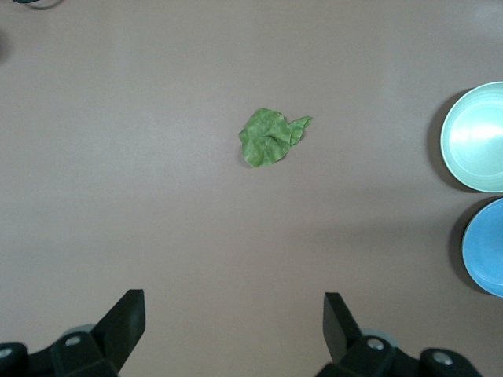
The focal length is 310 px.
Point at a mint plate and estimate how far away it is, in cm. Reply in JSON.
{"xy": [479, 137], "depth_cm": 55.9}
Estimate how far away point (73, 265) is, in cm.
63.0
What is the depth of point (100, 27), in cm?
59.0
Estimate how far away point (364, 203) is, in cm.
58.8
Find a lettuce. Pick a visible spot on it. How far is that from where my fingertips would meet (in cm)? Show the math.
Where the fingertips would meet: pixel (234, 307), depth ≈ 16.4 cm
Lettuce: pixel (269, 137), depth ≈ 57.7 cm
Ahead = object depth − fingertip depth = 57.7 − 16.4 = 41.3 cm
Right of the fingertips ≈ 3.9 cm
Down from the fingertips ≈ -16.6 cm
Straight-line distance = √(ahead² + right² + down²) = √(41.3² + 3.9² + (-16.6)²) = 44.7 cm
